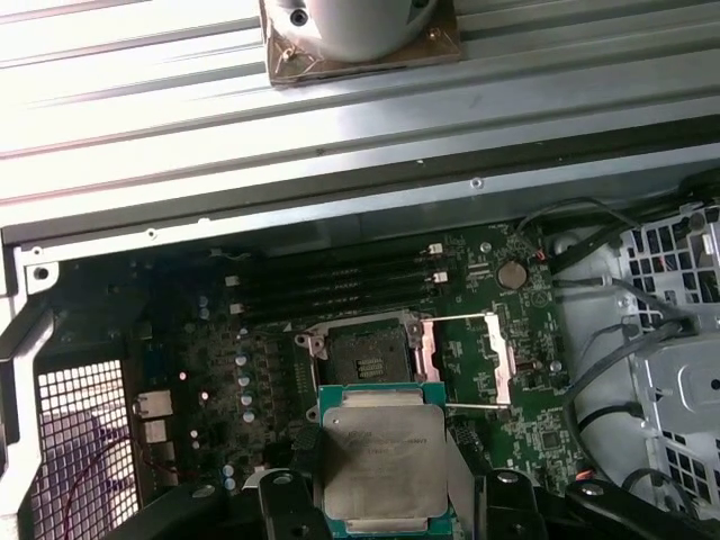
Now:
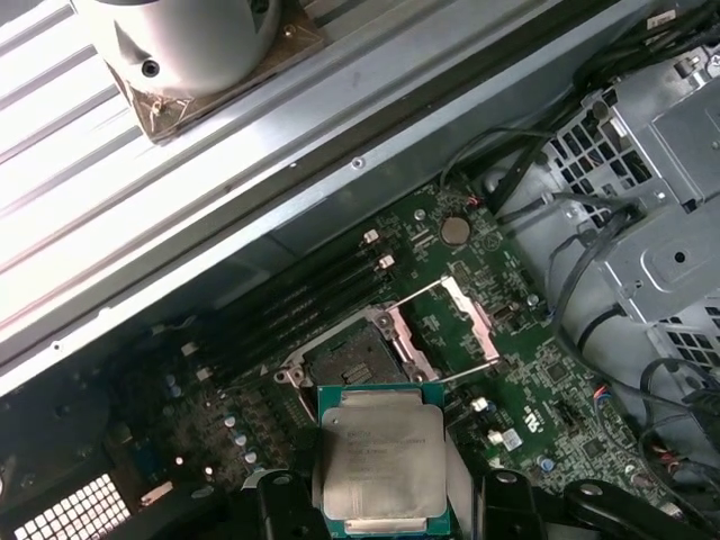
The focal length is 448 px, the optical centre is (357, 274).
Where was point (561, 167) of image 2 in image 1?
[632, 257]
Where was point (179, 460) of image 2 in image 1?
[182, 375]
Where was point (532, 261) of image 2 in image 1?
[570, 332]
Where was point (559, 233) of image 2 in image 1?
[604, 316]
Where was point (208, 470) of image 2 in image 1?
[204, 395]
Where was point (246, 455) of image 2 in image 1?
[243, 396]
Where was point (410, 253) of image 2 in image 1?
[462, 278]
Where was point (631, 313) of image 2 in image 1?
[649, 416]
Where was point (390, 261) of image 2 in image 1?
[444, 278]
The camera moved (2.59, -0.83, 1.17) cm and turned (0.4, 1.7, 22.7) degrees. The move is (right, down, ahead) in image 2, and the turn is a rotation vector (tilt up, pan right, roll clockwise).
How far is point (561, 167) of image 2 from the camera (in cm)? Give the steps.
In image 1: (632, 257)
Lens distortion: small
Without the rotation = (632, 257) rotated by (-0.4, -1.7, -22.7) degrees = (588, 160)
Shift in x = 588 − 561 = 27 px
Pixels from centre = 588 − 357 = 231 px
Depth = (focal length × move right − pixels from centre × move ahead) ÷ shift = (448 × 2.59 − 231 × 1.17) ÷ 27 = (1160.32 − 270.27) ÷ 27 = 890.05 ÷ 27 = 33.0 cm
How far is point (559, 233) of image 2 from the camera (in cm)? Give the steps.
In image 1: (604, 316)
Lens distortion: small
Without the rotation = (604, 316) rotated by (-0.4, -1.7, -22.7) degrees = (585, 224)
Shift in x = 585 − 559 = 26 px
Pixels from centre = 585 − 357 = 228 px
Depth = (focal length × move right − pixels from centre × move ahead) ÷ shift = (448 × 2.59 − 228 × 1.17) ÷ 26 = (1160.32 − 266.76) ÷ 26 = 893.56 ÷ 26 = 34.4 cm
